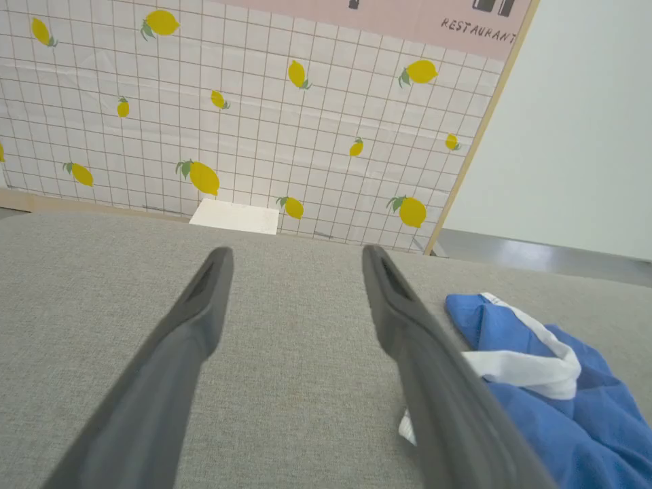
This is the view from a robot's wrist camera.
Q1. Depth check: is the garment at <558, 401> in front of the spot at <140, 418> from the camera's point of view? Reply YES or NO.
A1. NO.

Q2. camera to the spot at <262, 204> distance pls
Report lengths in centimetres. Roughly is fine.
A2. I'd say 92 cm.

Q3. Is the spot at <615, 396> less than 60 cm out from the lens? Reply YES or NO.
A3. YES.

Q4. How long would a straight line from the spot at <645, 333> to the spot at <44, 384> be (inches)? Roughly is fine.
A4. I'd say 24 in.

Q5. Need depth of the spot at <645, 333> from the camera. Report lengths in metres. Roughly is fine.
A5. Maybe 0.42 m.

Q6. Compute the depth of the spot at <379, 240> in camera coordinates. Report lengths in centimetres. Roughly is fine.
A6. About 101 cm.

